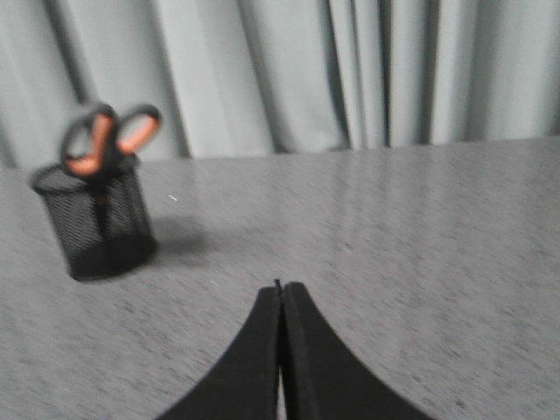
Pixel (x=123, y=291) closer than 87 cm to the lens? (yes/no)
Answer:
yes
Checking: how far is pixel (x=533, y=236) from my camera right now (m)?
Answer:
~0.375 m
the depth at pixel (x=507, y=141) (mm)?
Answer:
~570 mm
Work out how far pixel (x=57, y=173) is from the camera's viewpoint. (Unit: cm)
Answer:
~39.4 cm
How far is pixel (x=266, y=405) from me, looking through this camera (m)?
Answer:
~0.063 m
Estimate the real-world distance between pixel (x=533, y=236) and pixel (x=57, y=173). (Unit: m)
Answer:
~0.427 m
